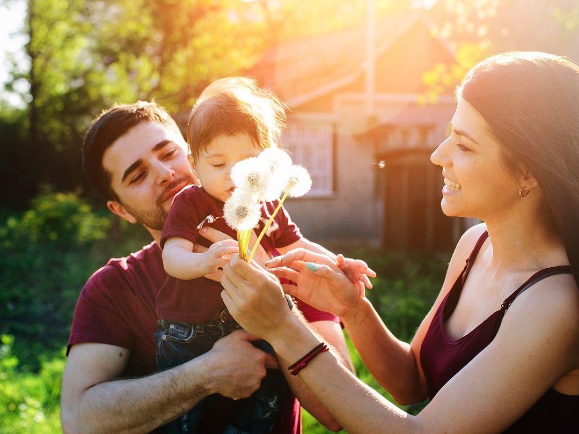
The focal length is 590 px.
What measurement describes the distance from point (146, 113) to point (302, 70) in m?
15.6

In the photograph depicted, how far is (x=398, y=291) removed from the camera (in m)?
9.08

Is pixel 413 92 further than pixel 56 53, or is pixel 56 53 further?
pixel 56 53

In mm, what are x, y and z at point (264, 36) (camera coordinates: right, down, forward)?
(-1030, -7357, 23966)

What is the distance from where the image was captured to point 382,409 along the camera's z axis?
1.86 meters

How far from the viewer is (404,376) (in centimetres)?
254

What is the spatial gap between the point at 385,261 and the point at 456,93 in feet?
29.8

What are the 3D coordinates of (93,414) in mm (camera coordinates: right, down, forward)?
(-749, 757, 2172)

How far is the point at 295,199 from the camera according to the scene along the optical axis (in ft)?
46.6

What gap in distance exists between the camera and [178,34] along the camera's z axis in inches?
734

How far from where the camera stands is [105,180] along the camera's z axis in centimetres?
287

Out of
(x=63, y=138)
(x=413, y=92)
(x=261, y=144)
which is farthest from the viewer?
(x=63, y=138)

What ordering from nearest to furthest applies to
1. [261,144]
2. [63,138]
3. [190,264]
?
1. [190,264]
2. [261,144]
3. [63,138]

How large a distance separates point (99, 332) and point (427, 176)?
35.8 feet

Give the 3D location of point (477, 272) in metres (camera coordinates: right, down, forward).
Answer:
(0.74, 0.22, 2.44)

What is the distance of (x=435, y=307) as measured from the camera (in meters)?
2.61

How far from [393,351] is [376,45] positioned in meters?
15.5

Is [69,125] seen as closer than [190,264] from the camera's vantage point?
No

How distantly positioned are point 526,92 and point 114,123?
1.79 meters

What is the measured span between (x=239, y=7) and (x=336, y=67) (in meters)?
5.06

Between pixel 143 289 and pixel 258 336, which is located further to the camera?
pixel 143 289

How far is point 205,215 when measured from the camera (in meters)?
2.29

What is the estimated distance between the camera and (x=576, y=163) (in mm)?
1996
